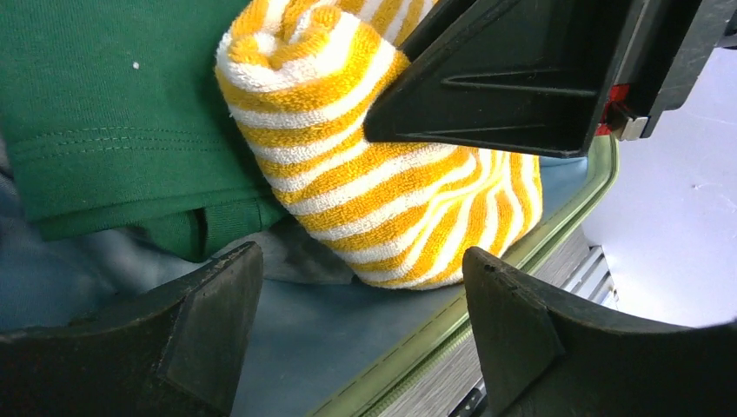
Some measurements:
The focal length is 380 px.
Which side of the frame should the arm head for if it wants to touch the cloth at (131,156): right or left?

left

Moving the cloth at (131,156) the least distance sideways to touch a side border, which border, left or right, would it touch?

left

